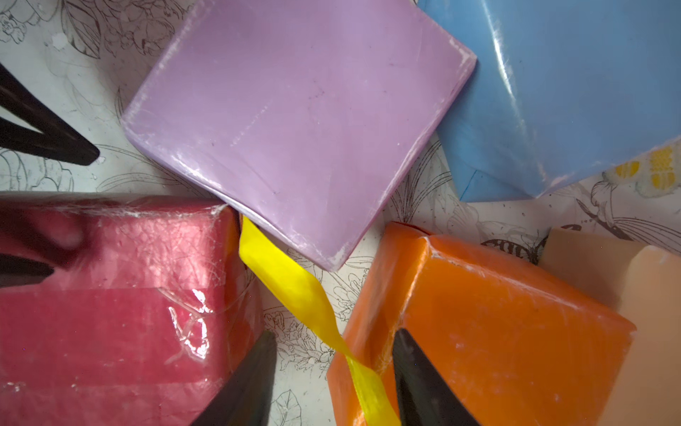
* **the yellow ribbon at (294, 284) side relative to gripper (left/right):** Left
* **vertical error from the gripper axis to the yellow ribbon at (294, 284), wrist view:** 0.4 centimetres up
